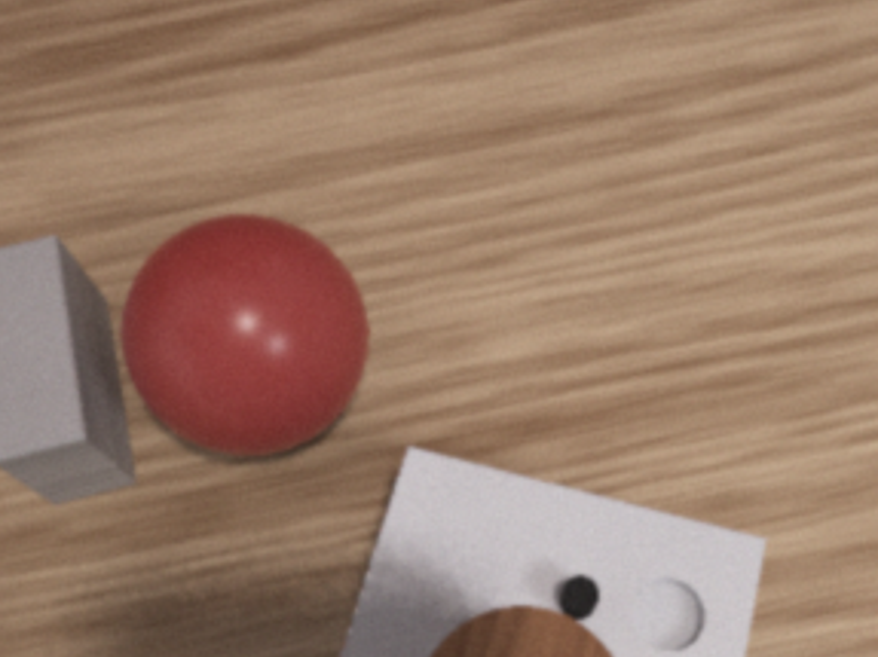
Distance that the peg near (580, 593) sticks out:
0.4 in
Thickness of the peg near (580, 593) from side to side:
0.3 in
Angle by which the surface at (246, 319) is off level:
23 deg
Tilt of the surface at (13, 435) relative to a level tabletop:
1 deg
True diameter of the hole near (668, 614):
0.7 in
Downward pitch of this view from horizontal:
64 deg
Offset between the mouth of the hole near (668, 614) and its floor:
0.2 in
